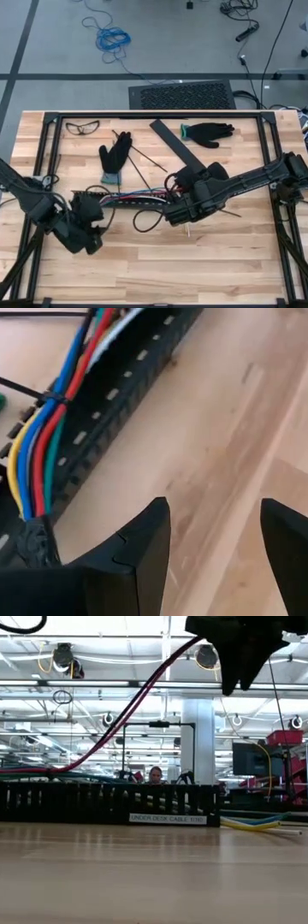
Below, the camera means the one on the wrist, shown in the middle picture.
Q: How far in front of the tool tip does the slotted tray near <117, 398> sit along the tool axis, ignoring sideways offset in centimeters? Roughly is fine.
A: 14
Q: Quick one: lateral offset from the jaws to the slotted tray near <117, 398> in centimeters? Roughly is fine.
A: left by 7
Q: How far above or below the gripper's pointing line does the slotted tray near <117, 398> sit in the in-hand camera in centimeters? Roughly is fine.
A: up by 3
